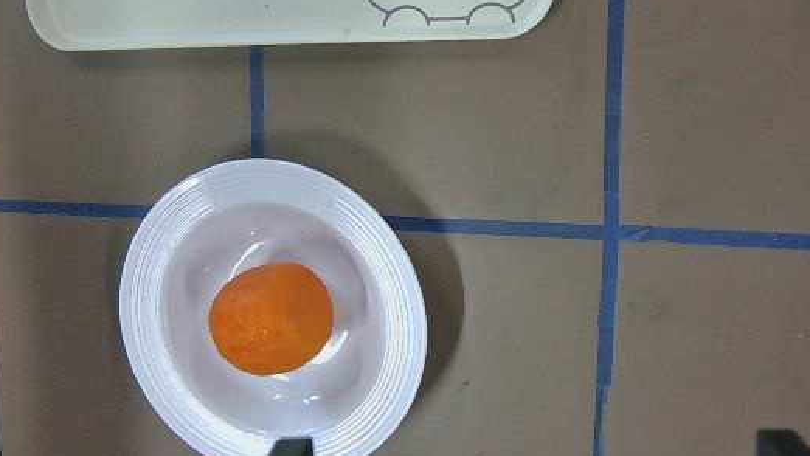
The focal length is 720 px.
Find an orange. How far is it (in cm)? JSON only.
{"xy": [273, 310], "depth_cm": 44.4}
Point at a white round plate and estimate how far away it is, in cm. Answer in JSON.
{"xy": [242, 214], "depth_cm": 48.7}
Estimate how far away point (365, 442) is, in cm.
48.4
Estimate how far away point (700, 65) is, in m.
0.43
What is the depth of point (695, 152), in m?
0.44
